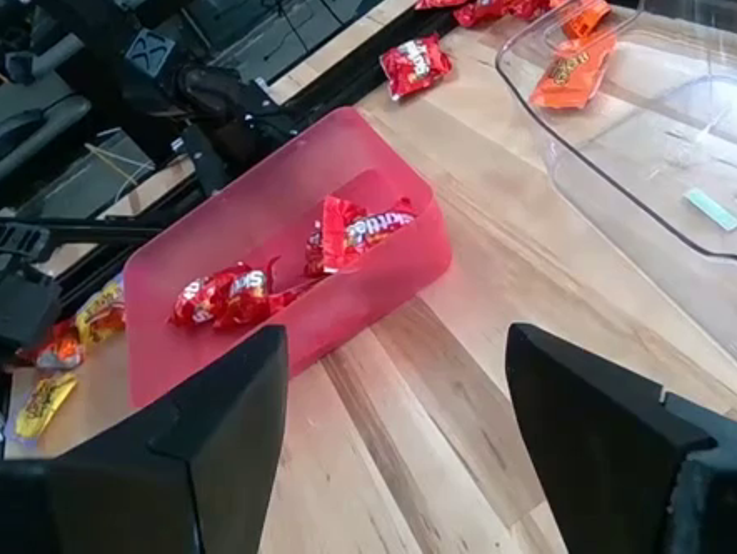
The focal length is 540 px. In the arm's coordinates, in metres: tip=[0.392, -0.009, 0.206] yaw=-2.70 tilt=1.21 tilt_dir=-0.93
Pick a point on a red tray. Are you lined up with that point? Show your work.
Red tray: pixel (252, 222)
Spot straight below the gripper: below the image
Offset right in the image ≈ -0.213 m
Offset up in the image ≈ 0.328 m
Image right, in the arm's axes = (cos(yaw), sin(yaw)) = (cos(-2.70), sin(-2.70)) = (-0.904, -0.427)
Image up, in the arm's axes = (-sin(yaw), cos(yaw)) = (0.427, -0.904)
Move = offset right × image right + offset up × image up = -0.213 × (-0.904, -0.427) + 0.328 × (0.427, -0.904) = (0.333, -0.206) m
Goal = tip + move = (0.392, -0.009) + (0.333, -0.206) = (0.725, -0.215) m
Distance to move = √(0.333² + (-0.206)²) = 0.392 m
Lined up (within 0.02 m)? 0.392 ≥ 0.02, so no
